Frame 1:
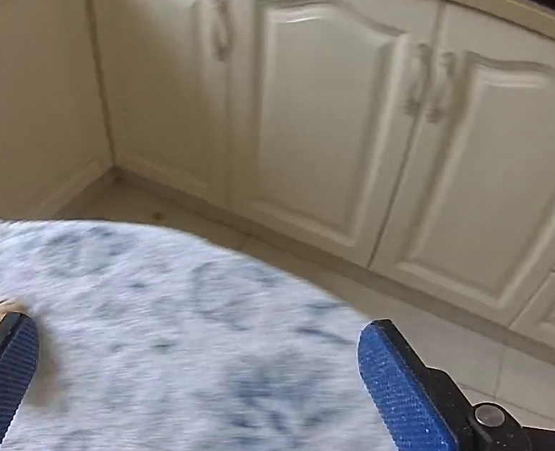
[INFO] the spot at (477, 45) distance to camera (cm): 64
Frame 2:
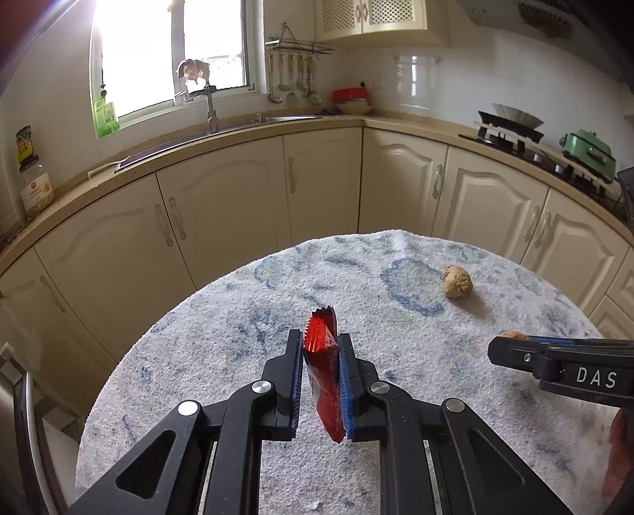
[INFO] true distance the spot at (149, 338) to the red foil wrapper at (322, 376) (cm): 16
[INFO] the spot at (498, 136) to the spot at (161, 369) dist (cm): 122
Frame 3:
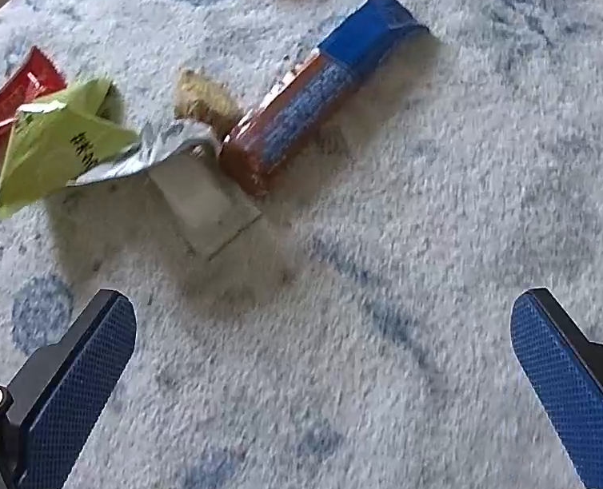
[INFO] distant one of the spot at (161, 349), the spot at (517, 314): spot at (161, 349)
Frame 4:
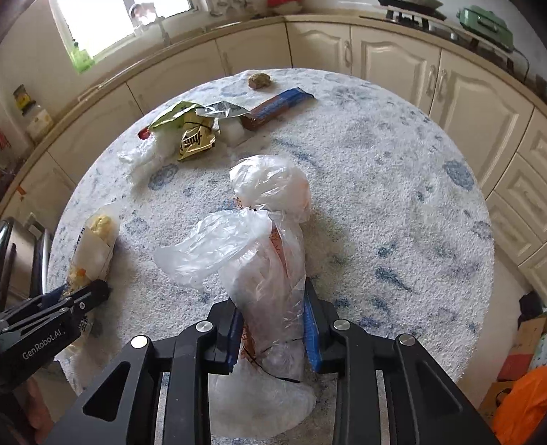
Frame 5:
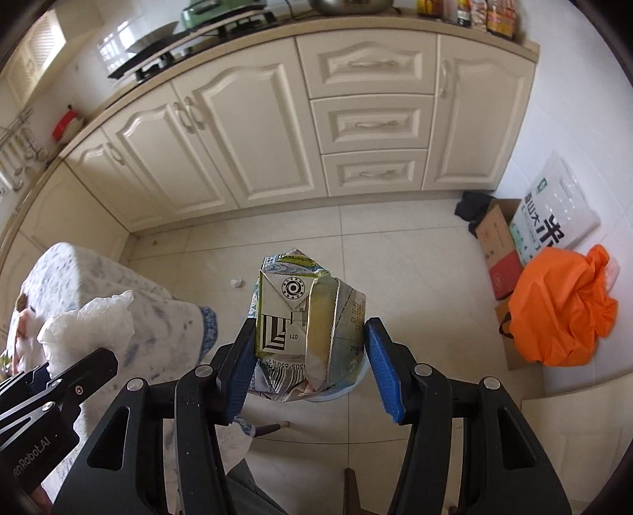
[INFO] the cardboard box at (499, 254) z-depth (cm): 70
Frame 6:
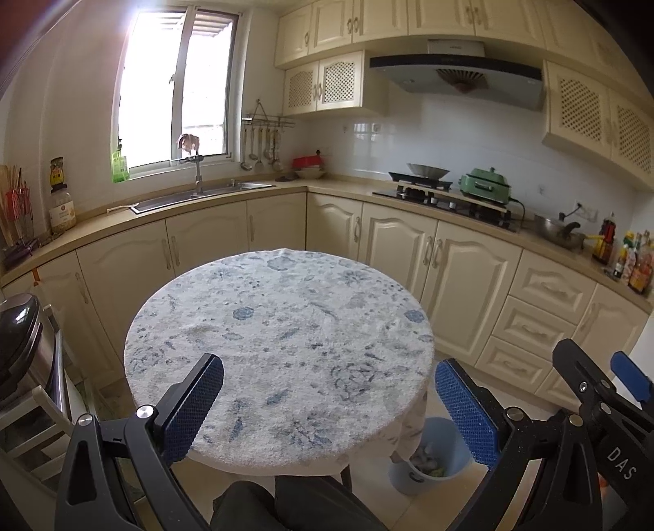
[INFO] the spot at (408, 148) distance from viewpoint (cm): 151
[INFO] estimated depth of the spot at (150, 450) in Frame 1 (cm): 16
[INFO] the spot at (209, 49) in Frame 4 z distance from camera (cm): 72
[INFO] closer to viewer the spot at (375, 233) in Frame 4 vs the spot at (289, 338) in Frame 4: spot at (289, 338) in Frame 4
